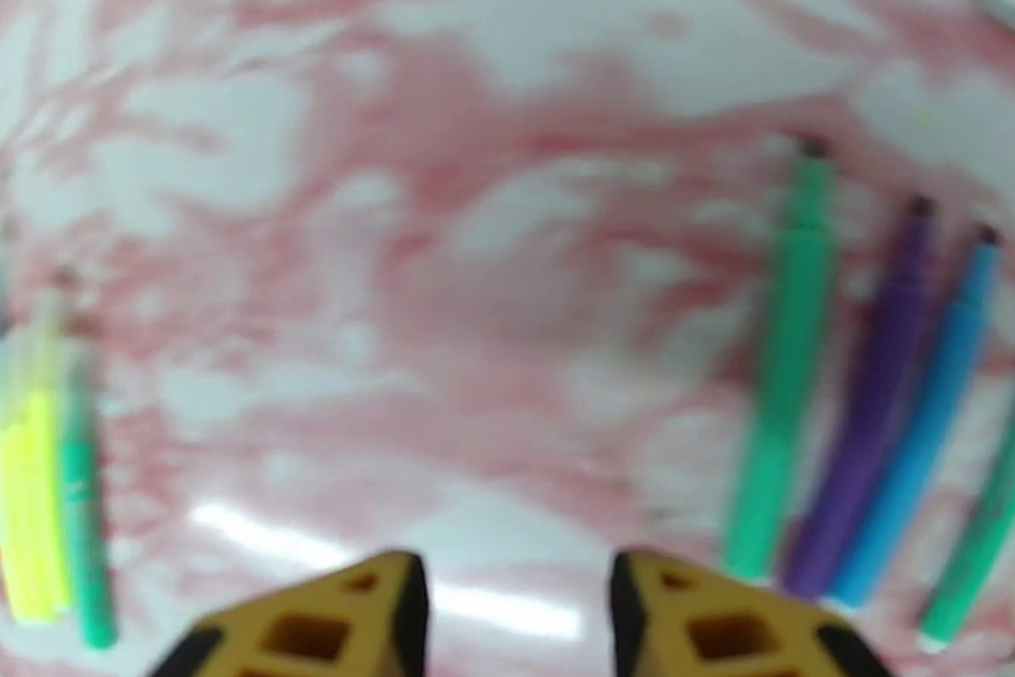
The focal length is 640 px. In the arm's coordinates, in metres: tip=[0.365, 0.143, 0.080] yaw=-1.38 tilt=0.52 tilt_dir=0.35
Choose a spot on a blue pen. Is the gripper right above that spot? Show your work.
Blue pen: pixel (955, 356)
Going straight down, the gripper lands at: (558, 465)
Offset right in the picture ≈ 0.113 m
Offset up in the picture ≈ 0.026 m
Picture right, in the arm's axes = (cos(yaw), sin(yaw)) = (cos(-1.38), sin(-1.38)) = (0.190, -0.982)
Picture up, in the arm's axes = (-sin(yaw), cos(yaw)) = (0.982, 0.190)
Move = offset right × picture right + offset up × picture up = 0.113 × (0.190, -0.982) + 0.026 × (0.982, 0.190) = (0.047, -0.106) m
Goal = tip + move = (0.365, 0.143) + (0.047, -0.106) = (0.412, 0.037) m
Distance to move = √(0.047² + (-0.106)²) = 0.116 m
Lined up (within 0.02 m)? 0.116 ≥ 0.02, so no
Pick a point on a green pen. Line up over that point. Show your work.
Green pen: pixel (803, 262)
Going straight down, the gripper lands at: (558, 465)
Offset right in the picture ≈ 0.063 m
Offset up in the picture ≈ 0.053 m
Picture right, in the arm's axes = (cos(yaw), sin(yaw)) = (cos(-1.38), sin(-1.38)) = (0.190, -0.982)
Picture up, in the arm's axes = (-sin(yaw), cos(yaw)) = (0.982, 0.190)
Move = offset right × picture right + offset up × picture up = 0.063 × (0.190, -0.982) + 0.053 × (0.982, 0.190) = (0.064, -0.052) m
Goal = tip + move = (0.365, 0.143) + (0.064, -0.052) = (0.429, 0.091) m
Distance to move = √(0.064² + (-0.052)²) = 0.082 m
Lined up to begin with (within 0.02 m)? 0.082 ≥ 0.02, so no
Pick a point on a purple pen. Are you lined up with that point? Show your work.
Purple pen: pixel (862, 443)
Going straight down, the gripper lands at: (558, 465)
Offset right in the picture ≈ 0.082 m
Offset up in the picture ≈ 0.004 m
Picture right, in the arm's axes = (cos(yaw), sin(yaw)) = (cos(-1.38), sin(-1.38)) = (0.190, -0.982)
Picture up, in the arm's axes = (-sin(yaw), cos(yaw)) = (0.982, 0.190)
Move = offset right × picture right + offset up × picture up = 0.082 × (0.190, -0.982) + 0.004 × (0.982, 0.190) = (0.020, -0.080) m
Goal = tip + move = (0.365, 0.143) + (0.020, -0.080) = (0.385, 0.063) m
Distance to move = √(0.020² + (-0.080)²) = 0.082 m
Lined up (within 0.02 m)? 0.082 ≥ 0.02, so no
